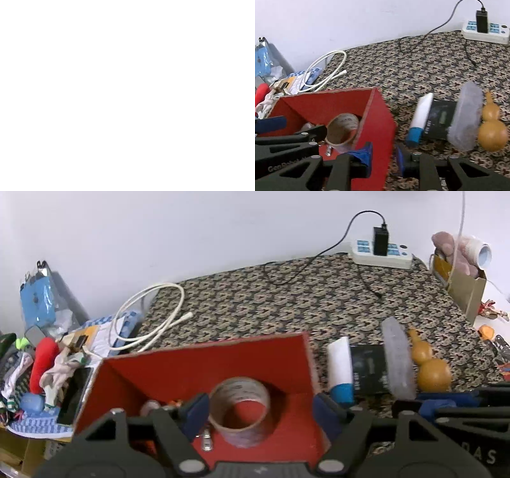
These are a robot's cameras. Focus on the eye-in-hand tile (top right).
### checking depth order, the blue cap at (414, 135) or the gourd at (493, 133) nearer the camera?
gourd

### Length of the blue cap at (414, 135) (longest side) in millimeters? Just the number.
40

